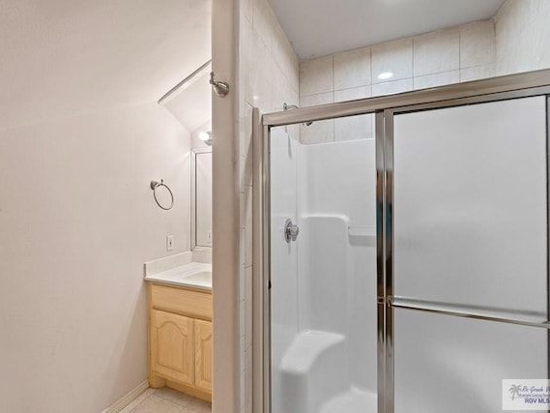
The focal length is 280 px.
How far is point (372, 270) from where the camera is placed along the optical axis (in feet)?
5.63

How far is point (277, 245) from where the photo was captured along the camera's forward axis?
1.39m

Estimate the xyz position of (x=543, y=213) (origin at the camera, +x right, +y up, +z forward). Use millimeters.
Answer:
(945, -24, 1010)

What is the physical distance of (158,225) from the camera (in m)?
2.09

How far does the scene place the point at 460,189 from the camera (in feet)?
3.64

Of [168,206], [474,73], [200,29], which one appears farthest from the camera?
[168,206]

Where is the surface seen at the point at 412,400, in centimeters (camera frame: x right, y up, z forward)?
(58, -82, 119)

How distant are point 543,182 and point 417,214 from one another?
41 centimetres

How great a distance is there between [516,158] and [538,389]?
0.85m

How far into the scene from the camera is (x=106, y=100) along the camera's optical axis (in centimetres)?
155

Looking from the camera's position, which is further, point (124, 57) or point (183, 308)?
point (183, 308)

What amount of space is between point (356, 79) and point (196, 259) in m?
1.91

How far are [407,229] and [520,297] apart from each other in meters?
0.44

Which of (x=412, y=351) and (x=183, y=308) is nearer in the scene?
(x=412, y=351)

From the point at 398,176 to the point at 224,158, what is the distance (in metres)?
0.71

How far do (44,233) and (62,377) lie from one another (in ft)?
2.60

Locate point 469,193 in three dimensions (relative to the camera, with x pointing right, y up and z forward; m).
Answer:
(0.75, 0.05, 1.10)

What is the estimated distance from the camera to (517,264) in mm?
1055

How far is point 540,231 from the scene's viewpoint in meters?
1.02

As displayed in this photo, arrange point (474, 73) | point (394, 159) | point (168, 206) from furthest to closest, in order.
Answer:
point (168, 206) → point (474, 73) → point (394, 159)

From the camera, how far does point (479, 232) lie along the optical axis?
1.10 metres

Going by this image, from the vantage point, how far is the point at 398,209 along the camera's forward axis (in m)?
1.14

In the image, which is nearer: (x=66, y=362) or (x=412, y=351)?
(x=412, y=351)
